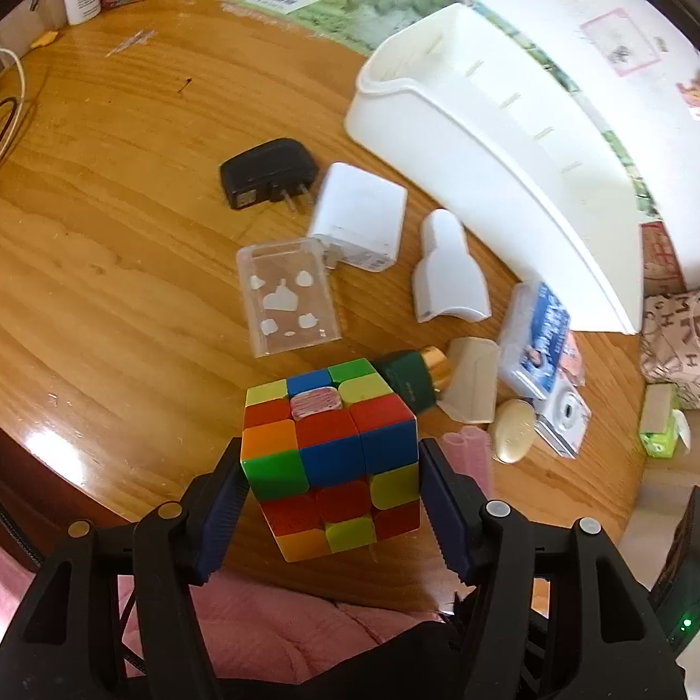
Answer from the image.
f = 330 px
- For a two-finger grasp, how wide is the colour cube at pixel 328,450? Round it.
- 5 cm.
- what depth is the black plug at pixel 274,171 at
Round it.
- 17 cm.
- How far away from the viewer does the white charger at pixel 358,215 sit? Round it.
- 18 cm.
- how far is the colour cube at pixel 328,450 from the white charger at pixel 358,215 in real life
Round it.
- 14 cm.
